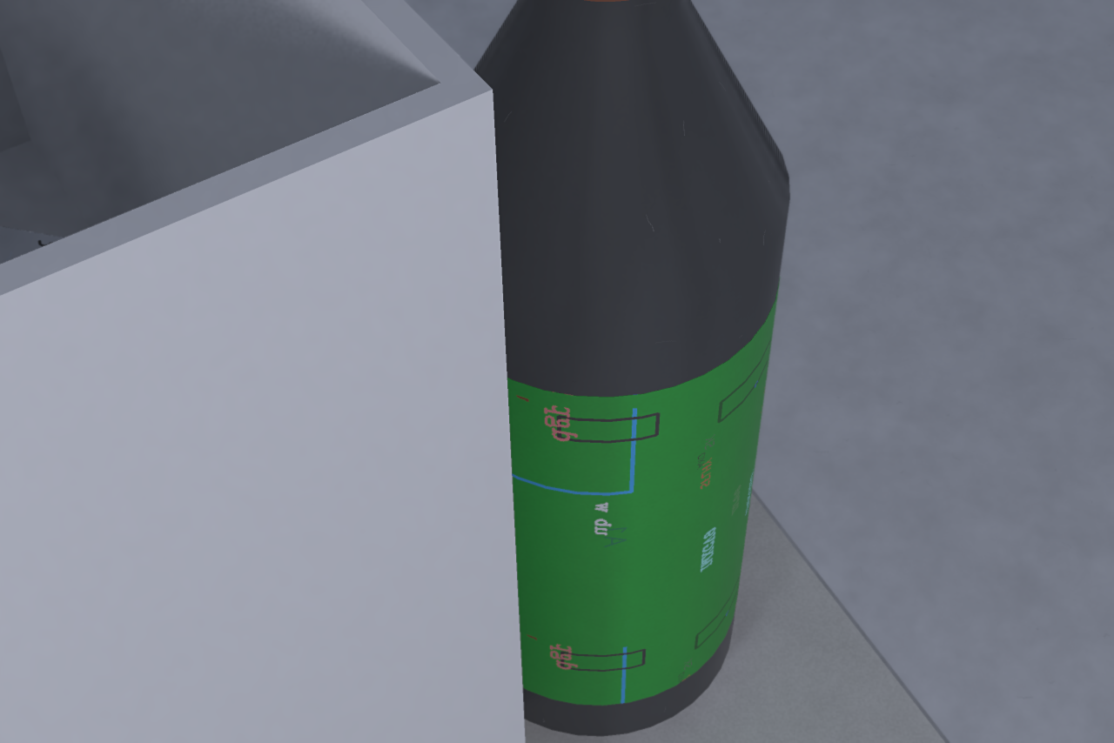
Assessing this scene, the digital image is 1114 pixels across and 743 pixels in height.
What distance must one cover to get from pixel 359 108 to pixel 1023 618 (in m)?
1.194

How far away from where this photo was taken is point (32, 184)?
1.695 ft

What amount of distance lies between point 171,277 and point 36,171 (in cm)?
35.1

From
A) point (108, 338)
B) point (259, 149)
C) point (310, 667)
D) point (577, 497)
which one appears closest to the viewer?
point (108, 338)

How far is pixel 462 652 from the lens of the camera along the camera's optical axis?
295 millimetres

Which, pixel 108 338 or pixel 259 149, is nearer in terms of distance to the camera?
pixel 108 338

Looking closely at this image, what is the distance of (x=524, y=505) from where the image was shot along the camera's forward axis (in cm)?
32.6

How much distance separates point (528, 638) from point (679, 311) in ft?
0.366

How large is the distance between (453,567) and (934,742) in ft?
0.545

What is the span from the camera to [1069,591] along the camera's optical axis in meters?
1.349

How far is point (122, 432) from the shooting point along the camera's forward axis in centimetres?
20.8

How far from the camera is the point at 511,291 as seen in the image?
28.1cm

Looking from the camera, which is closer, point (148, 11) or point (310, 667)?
point (310, 667)

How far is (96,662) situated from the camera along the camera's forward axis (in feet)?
0.773

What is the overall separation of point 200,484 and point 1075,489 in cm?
129.9

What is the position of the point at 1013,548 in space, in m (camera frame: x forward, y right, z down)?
(1.378, 0.387, 0.150)

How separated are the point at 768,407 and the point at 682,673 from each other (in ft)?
3.661

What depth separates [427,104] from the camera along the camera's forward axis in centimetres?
20.4

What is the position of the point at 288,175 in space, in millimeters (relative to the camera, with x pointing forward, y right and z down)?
(195, -32, -24)

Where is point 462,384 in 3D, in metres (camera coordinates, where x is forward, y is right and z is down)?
(0.242, -0.014, 0.002)

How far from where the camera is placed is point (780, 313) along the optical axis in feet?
5.119

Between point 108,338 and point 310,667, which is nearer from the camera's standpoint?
point 108,338

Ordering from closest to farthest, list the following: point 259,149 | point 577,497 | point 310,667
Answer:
1. point 310,667
2. point 259,149
3. point 577,497
